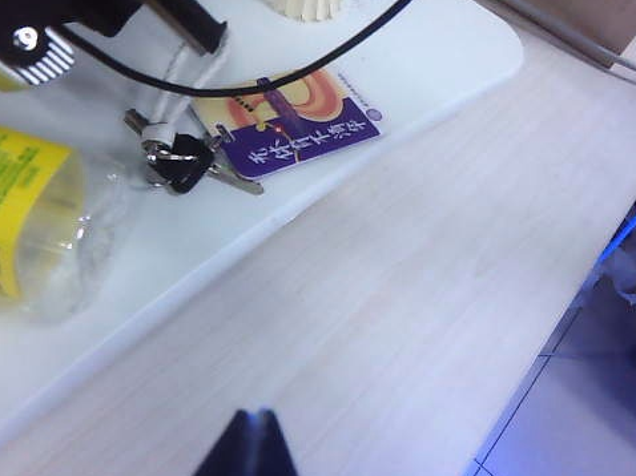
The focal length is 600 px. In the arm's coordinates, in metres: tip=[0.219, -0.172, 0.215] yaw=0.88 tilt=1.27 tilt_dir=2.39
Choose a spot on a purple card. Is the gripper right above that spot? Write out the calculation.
Purple card: pixel (294, 124)
Where the gripper would land: below the image
Offset right in the image ~ 0.022 m
Offset up in the image ~ 0.234 m
Image right, in the arm's axes = (cos(yaw), sin(yaw)) = (cos(0.88), sin(0.88)) = (0.637, 0.771)
Image up, in the arm's axes = (-sin(yaw), cos(yaw)) = (-0.771, 0.637)
Move = offset right * image right + offset up * image up = 0.022 * (0.637, 0.771) + 0.234 * (-0.771, 0.637) = (-0.166, 0.166) m
New position = tip + move = (0.219, -0.172) + (-0.166, 0.166) = (0.053, -0.006) m
Distance to move = sqrt((-0.166)**2 + 0.166**2) = 0.235 m
Lined up (within 0.02 m)? 0.235 >= 0.02, so no
